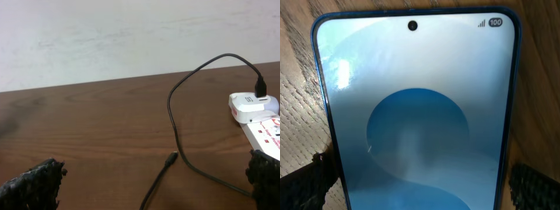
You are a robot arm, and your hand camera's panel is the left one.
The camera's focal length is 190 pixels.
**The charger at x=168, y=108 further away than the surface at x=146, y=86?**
no

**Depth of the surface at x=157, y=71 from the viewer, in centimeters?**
60.7

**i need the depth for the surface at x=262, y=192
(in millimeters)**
82

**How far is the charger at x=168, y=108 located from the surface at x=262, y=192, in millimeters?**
355

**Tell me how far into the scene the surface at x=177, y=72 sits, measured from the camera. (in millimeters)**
601

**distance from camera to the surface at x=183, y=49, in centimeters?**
56.2

